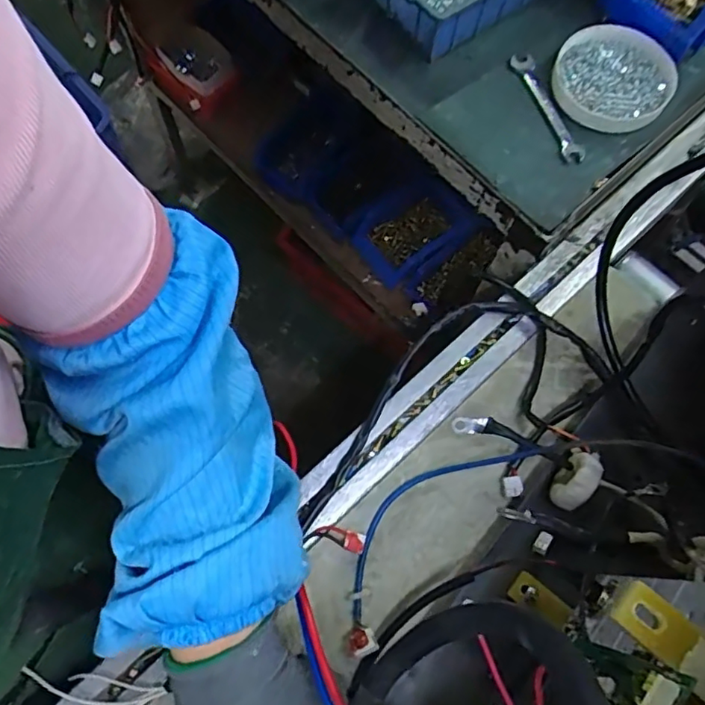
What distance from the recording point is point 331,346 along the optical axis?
1.23 meters

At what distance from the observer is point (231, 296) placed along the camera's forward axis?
0.30 metres

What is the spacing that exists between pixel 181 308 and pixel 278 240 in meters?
0.93

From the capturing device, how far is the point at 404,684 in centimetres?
38.7

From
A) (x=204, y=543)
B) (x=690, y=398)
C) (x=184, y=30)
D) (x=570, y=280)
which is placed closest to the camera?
(x=204, y=543)

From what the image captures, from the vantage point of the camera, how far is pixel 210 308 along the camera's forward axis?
0.957 ft

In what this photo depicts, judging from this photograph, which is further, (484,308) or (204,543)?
(484,308)

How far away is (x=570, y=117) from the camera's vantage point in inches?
21.01

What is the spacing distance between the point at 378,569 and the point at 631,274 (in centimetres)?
34.3

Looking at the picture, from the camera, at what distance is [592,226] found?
530mm

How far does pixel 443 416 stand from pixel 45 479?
299 millimetres

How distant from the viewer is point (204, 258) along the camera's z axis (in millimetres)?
281

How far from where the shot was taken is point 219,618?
294 millimetres

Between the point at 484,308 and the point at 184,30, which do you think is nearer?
the point at 484,308

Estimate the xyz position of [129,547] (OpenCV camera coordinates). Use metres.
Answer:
(-0.116, 0.101, 0.305)

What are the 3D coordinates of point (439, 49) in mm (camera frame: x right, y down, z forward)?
(80, -280, 543)

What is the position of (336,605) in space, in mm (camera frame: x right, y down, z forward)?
(-11, 179, 415)

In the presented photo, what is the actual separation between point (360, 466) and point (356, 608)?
100 millimetres

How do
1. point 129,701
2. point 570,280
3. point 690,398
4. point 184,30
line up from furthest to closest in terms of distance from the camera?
point 184,30
point 570,280
point 690,398
point 129,701

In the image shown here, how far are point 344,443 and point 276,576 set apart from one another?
152 millimetres

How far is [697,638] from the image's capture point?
24.5 cm

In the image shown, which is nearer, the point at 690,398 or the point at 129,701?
the point at 129,701

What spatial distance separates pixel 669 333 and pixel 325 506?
32.1 cm
